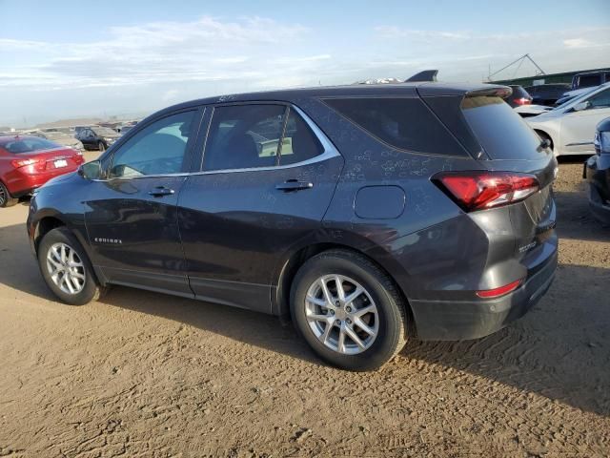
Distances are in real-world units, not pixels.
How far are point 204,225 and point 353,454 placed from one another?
6.07 ft

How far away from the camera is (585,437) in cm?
258

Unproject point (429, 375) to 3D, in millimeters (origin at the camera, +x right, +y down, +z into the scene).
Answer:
(782, 920, 3268)

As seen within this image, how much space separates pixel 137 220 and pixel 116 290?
137cm

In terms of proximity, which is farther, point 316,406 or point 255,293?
point 255,293

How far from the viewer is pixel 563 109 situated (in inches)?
397

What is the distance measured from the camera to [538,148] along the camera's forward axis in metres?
3.38

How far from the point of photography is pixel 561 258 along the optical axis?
512cm

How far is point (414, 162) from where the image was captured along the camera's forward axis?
117 inches

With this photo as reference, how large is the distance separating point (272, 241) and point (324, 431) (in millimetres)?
1215

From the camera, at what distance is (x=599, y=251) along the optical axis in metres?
5.25

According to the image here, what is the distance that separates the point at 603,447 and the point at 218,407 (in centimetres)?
202

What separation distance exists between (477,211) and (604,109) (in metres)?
8.72

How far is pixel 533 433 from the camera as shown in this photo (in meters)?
2.64

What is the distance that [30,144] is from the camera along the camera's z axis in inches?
462

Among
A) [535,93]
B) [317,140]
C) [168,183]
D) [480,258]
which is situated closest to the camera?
[480,258]

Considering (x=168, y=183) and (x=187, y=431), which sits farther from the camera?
(x=168, y=183)

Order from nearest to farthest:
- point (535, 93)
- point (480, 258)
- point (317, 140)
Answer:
point (480, 258)
point (317, 140)
point (535, 93)

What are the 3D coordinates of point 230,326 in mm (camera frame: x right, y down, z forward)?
(-599, 782, 4160)

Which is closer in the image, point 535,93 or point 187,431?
point 187,431

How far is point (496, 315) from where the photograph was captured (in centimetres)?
291

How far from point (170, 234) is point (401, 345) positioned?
189 centimetres

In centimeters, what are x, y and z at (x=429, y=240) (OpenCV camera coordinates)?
(69, 7, 287)
